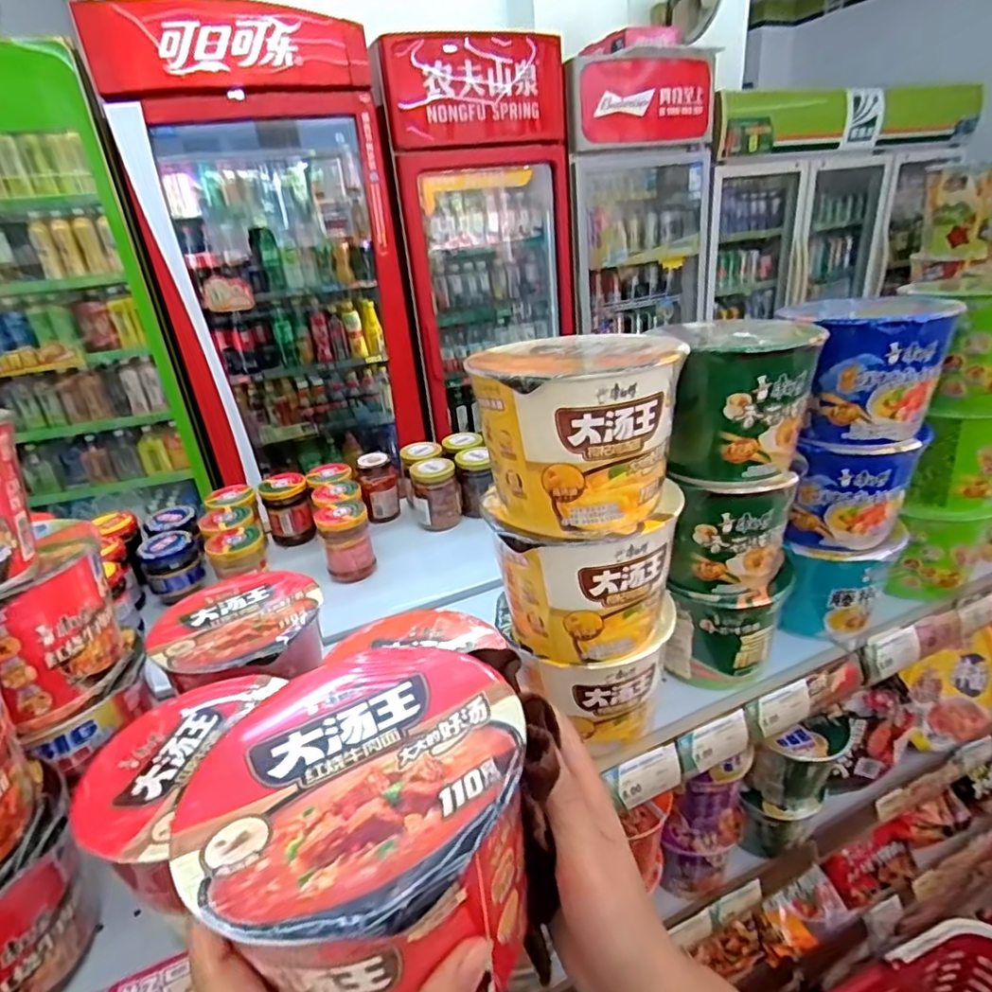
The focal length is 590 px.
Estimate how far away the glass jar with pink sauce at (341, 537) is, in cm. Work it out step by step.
Endpoints: (338, 504), (354, 583)
Actual size ≈ 10.5 cm
Size in pixels = sqrt((354 - 338)^2 + (583 - 504)^2) = 81 px
Distance from the camera = focal length * actual size / size in pixels = 590 * 10.5 / 81 = 76.5 cm
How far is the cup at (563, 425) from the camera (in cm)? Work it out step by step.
Endpoints: (464, 361), (686, 360)
Actual size ≈ 15.3 cm
Size in pixels = sqrt((686 - 464)^2 + (361 - 360)^2) = 222 px
Distance from the camera = focal length * actual size / size in pixels = 590 * 15.3 / 222 = 40.7 cm
